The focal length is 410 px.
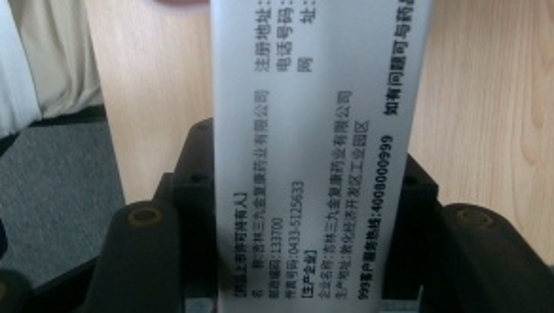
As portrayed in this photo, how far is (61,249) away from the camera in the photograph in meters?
1.08

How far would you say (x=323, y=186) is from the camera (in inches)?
2.79

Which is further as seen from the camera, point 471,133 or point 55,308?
point 471,133

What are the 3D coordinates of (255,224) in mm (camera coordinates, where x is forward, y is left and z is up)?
(74, 4, -12)

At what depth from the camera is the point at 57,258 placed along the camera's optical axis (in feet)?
3.60

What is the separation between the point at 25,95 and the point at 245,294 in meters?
0.35

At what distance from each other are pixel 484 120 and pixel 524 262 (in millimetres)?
316

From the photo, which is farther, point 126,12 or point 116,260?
point 126,12

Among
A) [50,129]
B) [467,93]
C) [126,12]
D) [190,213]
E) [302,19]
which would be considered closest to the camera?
[302,19]

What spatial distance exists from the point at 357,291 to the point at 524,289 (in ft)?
0.09

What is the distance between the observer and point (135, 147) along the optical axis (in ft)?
1.10

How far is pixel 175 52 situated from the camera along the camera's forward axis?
30.7 cm

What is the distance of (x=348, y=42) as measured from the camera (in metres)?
0.06

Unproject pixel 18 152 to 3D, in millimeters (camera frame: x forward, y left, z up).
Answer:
(959, 634, 8)

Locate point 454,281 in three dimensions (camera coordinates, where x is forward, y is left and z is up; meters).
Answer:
(0.069, -0.028, -0.020)

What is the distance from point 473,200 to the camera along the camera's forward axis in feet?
1.25

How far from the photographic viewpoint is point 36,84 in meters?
0.34

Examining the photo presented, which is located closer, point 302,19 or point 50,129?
point 302,19

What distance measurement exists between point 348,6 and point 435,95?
11.95 inches

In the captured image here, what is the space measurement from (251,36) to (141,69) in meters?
0.28

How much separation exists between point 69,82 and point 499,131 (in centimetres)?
37.0

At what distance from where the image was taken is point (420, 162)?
0.36m

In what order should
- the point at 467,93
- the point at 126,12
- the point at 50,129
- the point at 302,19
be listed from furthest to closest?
the point at 50,129 → the point at 467,93 → the point at 126,12 → the point at 302,19
